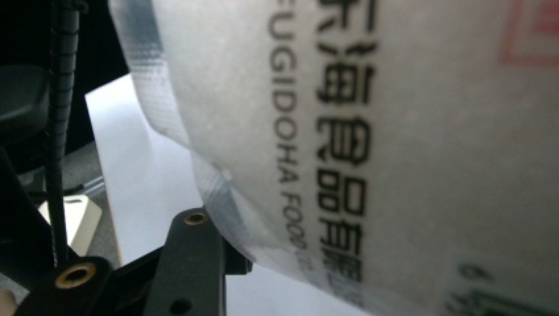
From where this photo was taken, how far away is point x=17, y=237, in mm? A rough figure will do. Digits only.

268

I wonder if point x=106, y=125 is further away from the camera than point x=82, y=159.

no

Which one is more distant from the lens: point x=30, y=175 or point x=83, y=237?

point x=30, y=175

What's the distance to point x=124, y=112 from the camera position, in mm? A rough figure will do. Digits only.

313

